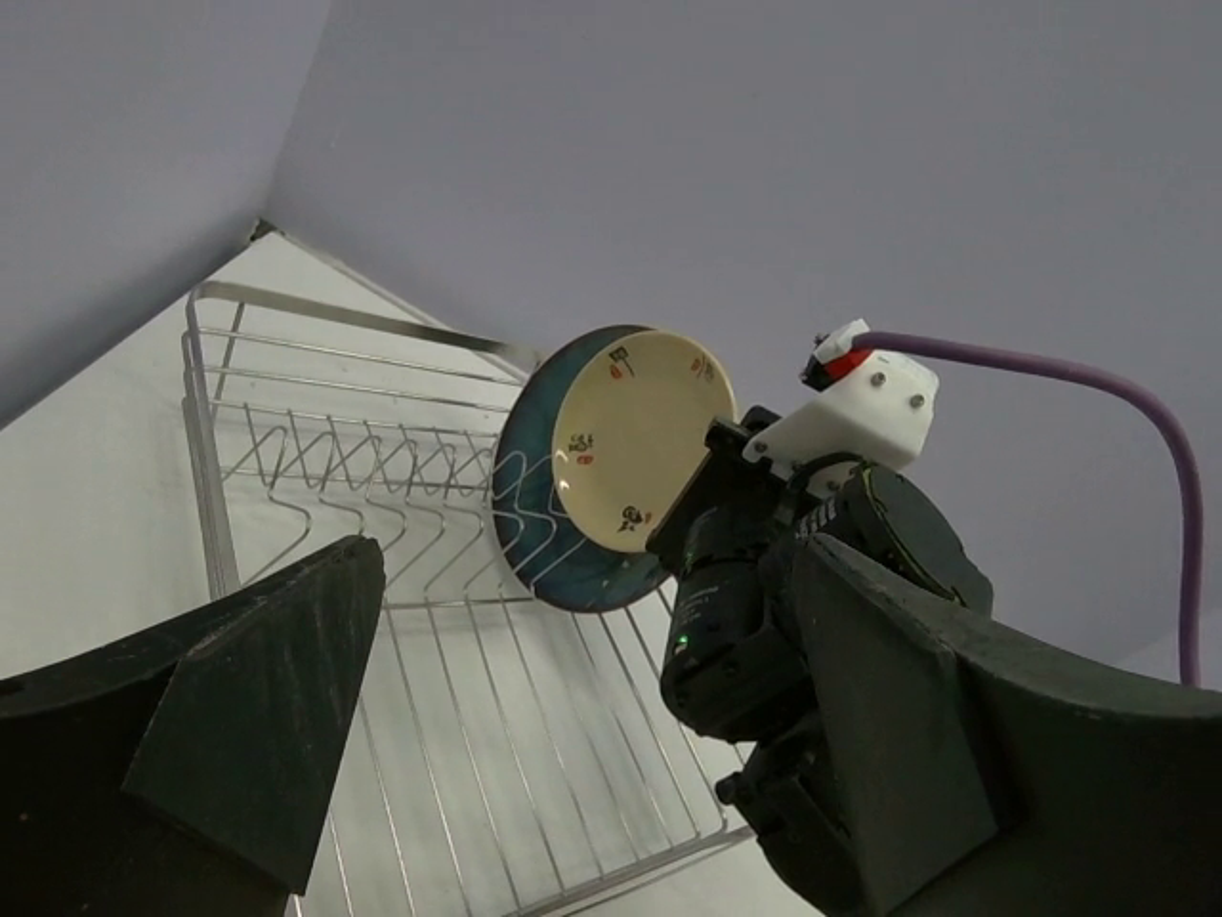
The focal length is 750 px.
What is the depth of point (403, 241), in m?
0.753
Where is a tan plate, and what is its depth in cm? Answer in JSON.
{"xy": [642, 402], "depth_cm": 52.8}
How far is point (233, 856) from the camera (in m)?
0.093
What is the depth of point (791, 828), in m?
0.269
